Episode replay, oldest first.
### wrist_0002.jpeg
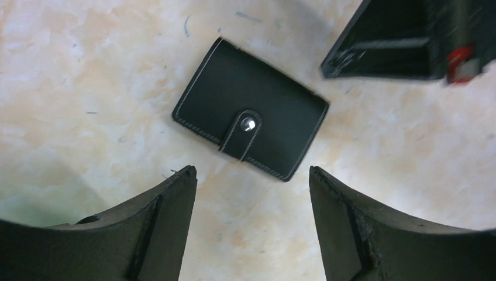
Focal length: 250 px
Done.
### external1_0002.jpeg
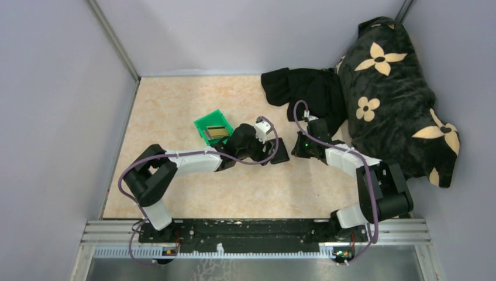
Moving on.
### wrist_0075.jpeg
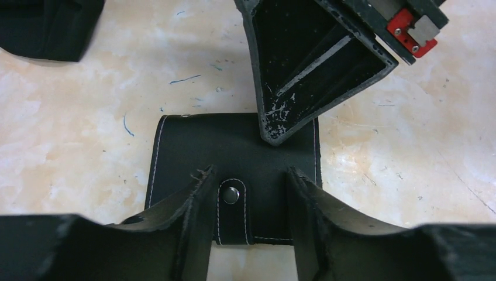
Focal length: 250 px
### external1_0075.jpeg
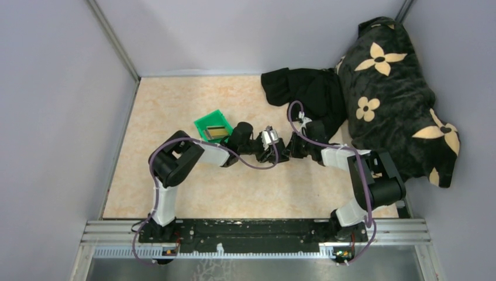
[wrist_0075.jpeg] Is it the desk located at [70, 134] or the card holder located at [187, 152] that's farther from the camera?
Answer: the desk
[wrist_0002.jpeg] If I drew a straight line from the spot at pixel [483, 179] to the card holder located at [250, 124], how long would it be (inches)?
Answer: about 9.2 inches
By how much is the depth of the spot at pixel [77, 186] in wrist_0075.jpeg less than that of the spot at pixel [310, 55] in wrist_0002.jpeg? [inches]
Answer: 2.1 inches
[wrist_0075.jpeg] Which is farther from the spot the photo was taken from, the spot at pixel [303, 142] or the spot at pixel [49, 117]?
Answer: the spot at pixel [49, 117]
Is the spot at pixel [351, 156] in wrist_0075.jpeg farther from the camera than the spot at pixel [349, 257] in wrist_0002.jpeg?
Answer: yes
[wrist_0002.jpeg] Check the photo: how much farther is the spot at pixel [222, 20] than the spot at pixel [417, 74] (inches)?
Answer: about 2.8 inches
